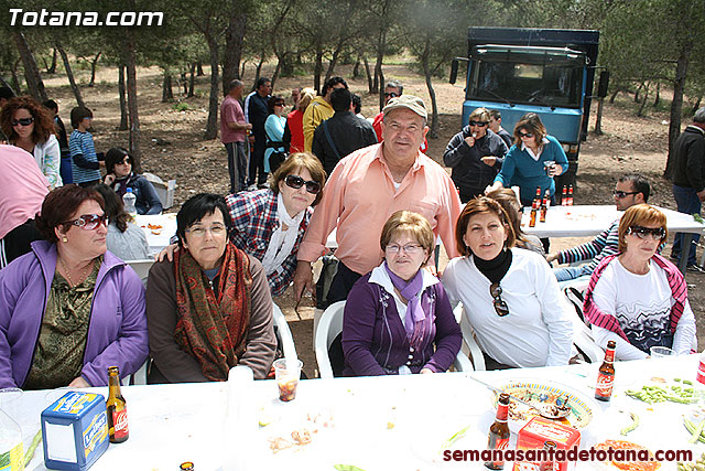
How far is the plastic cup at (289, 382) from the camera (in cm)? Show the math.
Edge pixels: (285, 358), (285, 402)
Actual size ≈ 17.5 cm
Size in pixels = 402 - 358 = 44 px
Focal length ≈ 560 px
Depth = focal length * actual size / size in pixels = 560 * 17.5 / 44 = 222.7 cm
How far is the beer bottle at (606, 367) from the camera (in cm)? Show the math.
Edge pixels: (611, 340), (602, 401)
Actual size ≈ 24.8 cm
Size in pixels = sqrt((611 - 602)^2 + (401 - 340)^2) = 62 px
Depth = focal length * actual size / size in pixels = 560 * 24.8 / 62 = 224.0 cm
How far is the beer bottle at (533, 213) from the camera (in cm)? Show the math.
Edge pixels: (535, 199), (532, 227)
Actual size ≈ 26.0 cm
Size in pixels = sqrt((535 - 532)^2 + (227 - 199)^2) = 28 px
Depth = focal length * actual size / size in pixels = 560 * 26.0 / 28 = 520.0 cm
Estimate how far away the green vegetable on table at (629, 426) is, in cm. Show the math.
Edge pixels: (635, 413), (624, 435)
Actual size ≈ 9.4 cm
Size in pixels = sqrt((635 - 624)^2 + (435 - 413)^2) = 25 px
Depth = focal length * actual size / size in pixels = 560 * 9.4 / 25 = 210.6 cm
